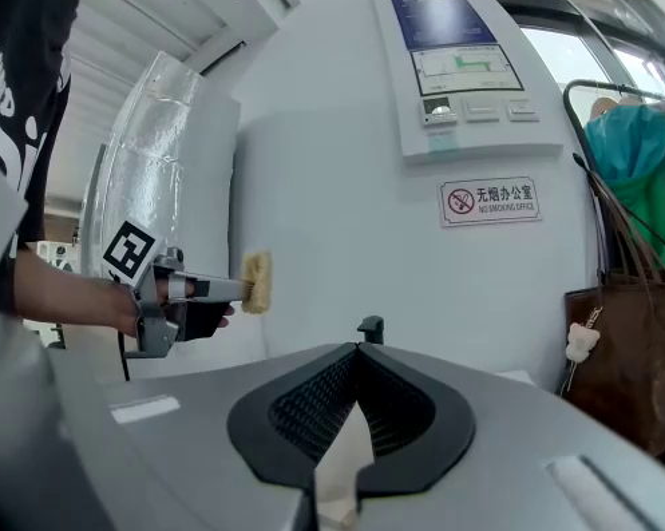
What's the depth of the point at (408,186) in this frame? 18 inches.
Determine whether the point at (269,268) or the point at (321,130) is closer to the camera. The point at (269,268).
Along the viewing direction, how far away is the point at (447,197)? 17 inches.
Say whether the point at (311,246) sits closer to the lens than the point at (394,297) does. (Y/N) N.
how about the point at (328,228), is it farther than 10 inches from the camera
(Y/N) Y.
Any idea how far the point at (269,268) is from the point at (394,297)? 13 inches.
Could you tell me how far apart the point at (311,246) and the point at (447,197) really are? 15 inches.
